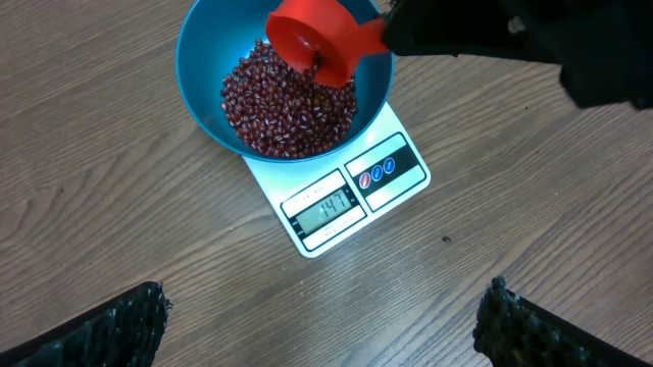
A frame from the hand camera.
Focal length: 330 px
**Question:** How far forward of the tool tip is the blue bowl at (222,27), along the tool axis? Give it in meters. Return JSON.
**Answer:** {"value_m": 0.248}

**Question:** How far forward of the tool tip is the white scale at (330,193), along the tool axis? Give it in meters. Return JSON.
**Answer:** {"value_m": 0.215}

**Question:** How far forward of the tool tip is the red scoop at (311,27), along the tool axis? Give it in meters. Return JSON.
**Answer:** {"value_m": 0.139}

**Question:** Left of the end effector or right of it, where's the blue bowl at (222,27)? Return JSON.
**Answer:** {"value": "left"}

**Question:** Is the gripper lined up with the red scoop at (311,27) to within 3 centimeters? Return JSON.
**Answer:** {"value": false}

